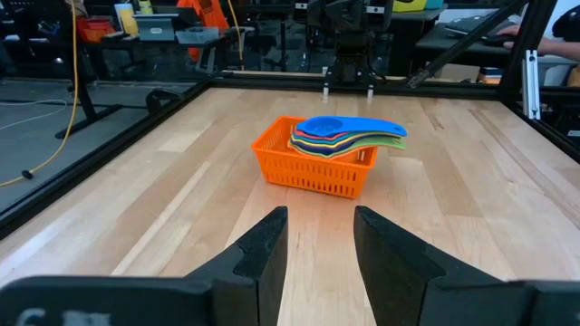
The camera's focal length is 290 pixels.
Q: Who's closer to the camera, the spot at pixel (28, 66) or the measuring cups at (346, 135)?
A: measuring cups at (346, 135)
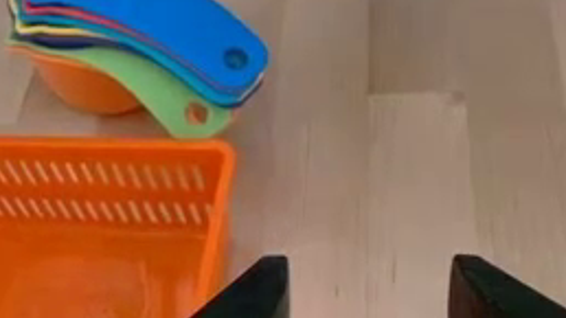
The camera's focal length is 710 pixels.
Q: Who's closer to the camera, the measuring cups at (130, 29) or the spot at pixel (496, 312)?
A: spot at pixel (496, 312)
